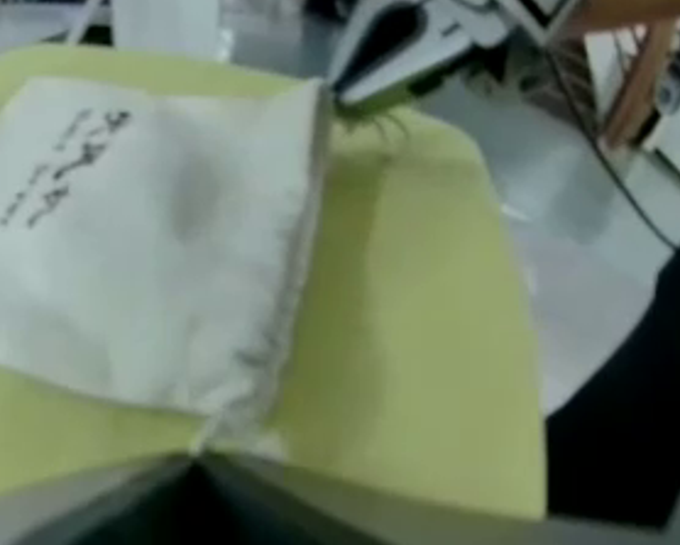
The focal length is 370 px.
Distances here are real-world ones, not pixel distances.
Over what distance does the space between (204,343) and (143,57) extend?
1.381 ft

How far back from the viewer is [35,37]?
1.855 feet

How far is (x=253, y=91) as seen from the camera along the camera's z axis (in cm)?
35.2

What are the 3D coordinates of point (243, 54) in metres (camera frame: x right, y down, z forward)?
(-0.430, -1.155, 1.740)

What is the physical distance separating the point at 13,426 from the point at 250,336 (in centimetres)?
9.8

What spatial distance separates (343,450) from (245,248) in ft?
0.32

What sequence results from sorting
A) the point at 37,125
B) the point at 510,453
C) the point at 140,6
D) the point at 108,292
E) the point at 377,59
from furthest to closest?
the point at 140,6 > the point at 377,59 > the point at 37,125 > the point at 510,453 > the point at 108,292

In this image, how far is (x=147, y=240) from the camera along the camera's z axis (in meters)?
0.15

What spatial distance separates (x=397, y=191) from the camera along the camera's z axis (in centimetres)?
28.4

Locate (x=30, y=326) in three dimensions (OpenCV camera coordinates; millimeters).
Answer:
(-120, 23, 110)

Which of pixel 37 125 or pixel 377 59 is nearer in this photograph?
pixel 37 125

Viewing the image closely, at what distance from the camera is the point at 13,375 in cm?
10.0

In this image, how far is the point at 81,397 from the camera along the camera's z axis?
0.356 ft

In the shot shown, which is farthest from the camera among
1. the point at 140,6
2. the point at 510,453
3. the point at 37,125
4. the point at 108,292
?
the point at 140,6

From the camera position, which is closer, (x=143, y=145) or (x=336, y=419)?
(x=336, y=419)

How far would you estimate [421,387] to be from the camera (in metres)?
0.17

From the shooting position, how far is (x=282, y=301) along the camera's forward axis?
0.524 feet

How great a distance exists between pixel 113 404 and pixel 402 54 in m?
0.27

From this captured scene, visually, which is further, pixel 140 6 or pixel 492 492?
pixel 140 6

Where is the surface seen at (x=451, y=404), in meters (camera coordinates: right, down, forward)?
(0.052, 0.058, 0.170)

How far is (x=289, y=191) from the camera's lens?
0.657ft

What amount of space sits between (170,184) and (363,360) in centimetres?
12.8

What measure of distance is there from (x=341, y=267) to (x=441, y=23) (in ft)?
0.56
